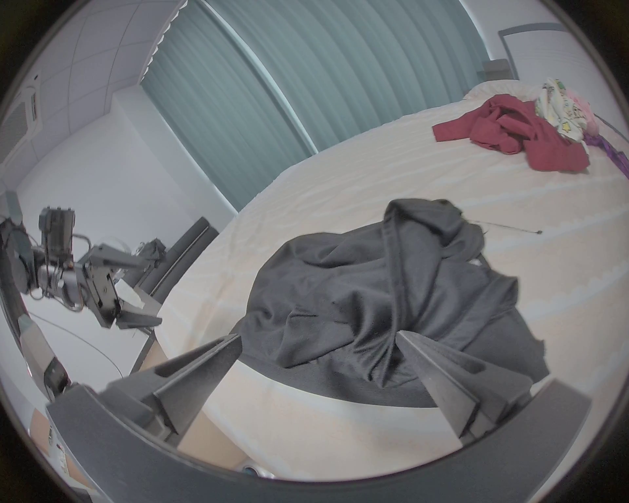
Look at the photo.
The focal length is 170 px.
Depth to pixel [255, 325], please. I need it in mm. roughly 183 mm
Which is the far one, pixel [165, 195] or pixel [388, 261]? pixel [165, 195]
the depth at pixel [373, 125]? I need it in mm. roughly 1178 mm
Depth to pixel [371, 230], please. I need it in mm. roughly 184 mm
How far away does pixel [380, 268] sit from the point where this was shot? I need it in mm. roughly 147 mm
